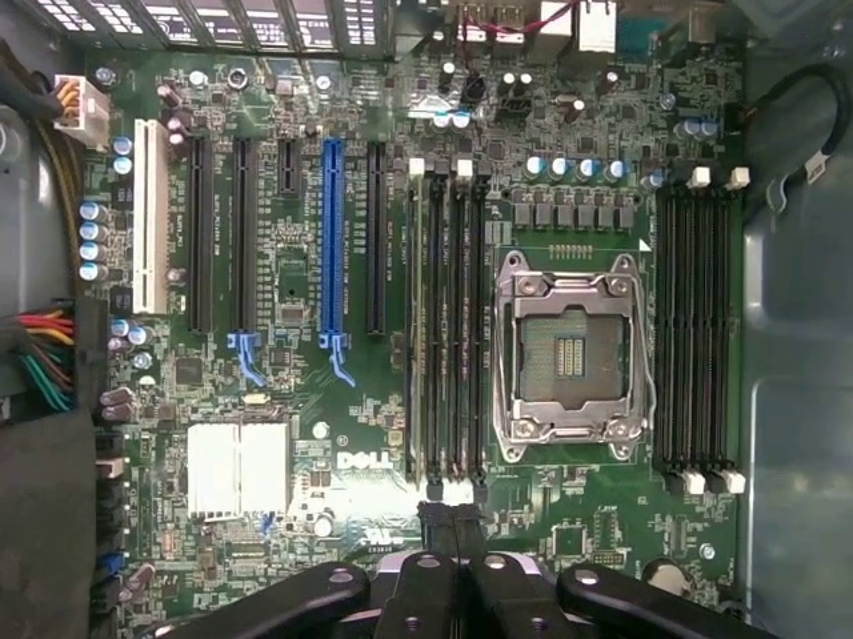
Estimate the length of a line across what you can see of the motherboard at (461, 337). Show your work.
Physical size ~ 30.4 cm
Edge pixels: (109, 344), (738, 332)
Size in the image = sqrt((738 - 109)**2 + (344 - 332)**2) = 629 px
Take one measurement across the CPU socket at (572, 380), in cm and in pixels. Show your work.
Physical size ~ 8.4 cm
Edge pixels: (571, 273), (574, 444)
Size in the image = sqrt((574 - 571)**2 + (444 - 273)**2) = 171 px
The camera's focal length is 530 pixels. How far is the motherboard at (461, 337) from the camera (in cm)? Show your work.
Depth = focal length * physical size / size in the image = 530 * 30.4 / 629 = 25.6 cm
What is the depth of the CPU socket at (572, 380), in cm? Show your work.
Depth = focal length * physical size / size in the image = 530 * 8.4 / 171 = 26.0 cm
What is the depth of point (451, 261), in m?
0.255
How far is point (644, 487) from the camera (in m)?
0.265
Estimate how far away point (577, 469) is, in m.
0.262
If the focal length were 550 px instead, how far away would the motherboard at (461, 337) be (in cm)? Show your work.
Depth = focal length * physical size / size in the image = 550 * 30.4 / 629 = 26.6 cm
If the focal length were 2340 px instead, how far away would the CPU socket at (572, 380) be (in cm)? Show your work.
Depth = focal length * physical size / size in the image = 2340 * 8.4 / 171 = 114.9 cm
